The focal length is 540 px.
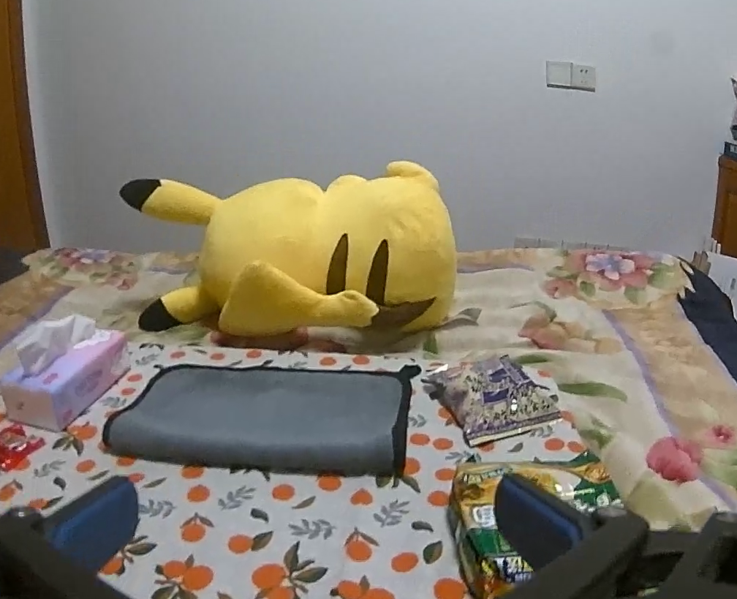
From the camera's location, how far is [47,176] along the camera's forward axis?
1.860 meters

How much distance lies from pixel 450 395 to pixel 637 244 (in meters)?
1.513

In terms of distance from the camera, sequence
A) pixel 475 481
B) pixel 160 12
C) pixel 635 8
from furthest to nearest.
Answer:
pixel 160 12
pixel 635 8
pixel 475 481

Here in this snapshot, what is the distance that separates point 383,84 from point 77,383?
4.692ft

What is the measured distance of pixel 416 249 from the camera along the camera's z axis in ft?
2.405

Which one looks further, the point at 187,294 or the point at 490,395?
the point at 187,294

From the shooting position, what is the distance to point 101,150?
1.809m

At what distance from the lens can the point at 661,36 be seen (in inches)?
58.91

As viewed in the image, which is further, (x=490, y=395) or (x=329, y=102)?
(x=329, y=102)

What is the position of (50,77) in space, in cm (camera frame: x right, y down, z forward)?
(-119.3, -89.7, 170.7)

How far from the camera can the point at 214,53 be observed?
5.456 feet

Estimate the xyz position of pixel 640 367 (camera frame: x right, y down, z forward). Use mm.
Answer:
(389, 88, 697)

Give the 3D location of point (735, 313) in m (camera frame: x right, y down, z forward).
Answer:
(1.158, 0.013, 1.421)

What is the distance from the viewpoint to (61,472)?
0.448 metres

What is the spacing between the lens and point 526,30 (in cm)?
156.1

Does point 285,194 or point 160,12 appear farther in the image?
point 160,12

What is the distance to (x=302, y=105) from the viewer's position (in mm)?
1715

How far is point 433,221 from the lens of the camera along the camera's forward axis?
0.747 metres

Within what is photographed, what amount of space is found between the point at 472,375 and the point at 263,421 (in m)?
0.230

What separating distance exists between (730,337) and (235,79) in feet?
5.291

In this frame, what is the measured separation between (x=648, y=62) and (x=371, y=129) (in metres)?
0.997

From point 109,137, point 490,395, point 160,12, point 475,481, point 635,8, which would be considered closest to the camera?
point 475,481

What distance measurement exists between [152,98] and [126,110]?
0.386 ft
